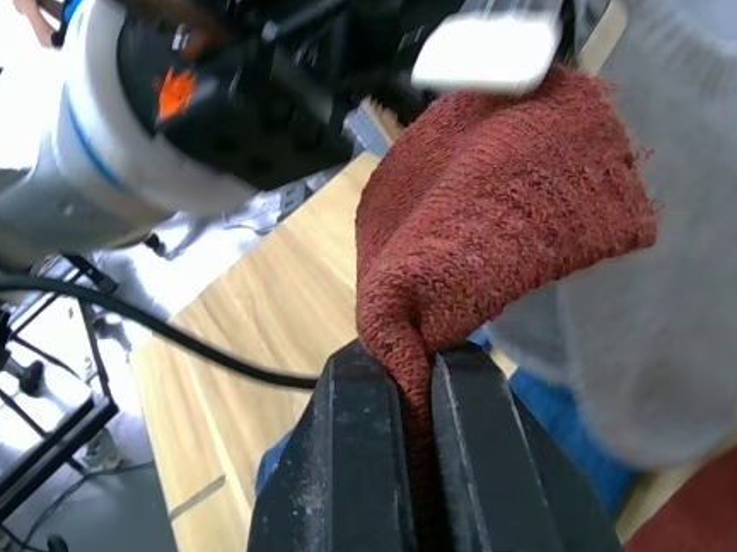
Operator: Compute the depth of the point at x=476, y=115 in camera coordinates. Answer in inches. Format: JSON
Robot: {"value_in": 4}
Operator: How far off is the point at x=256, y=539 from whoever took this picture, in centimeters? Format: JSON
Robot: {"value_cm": 6}
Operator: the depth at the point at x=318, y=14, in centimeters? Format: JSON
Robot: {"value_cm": 13}
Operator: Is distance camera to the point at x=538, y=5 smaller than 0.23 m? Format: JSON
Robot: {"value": true}
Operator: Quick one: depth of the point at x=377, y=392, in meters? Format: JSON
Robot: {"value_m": 0.07}
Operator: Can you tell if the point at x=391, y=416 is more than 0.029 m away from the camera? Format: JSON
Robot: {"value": true}
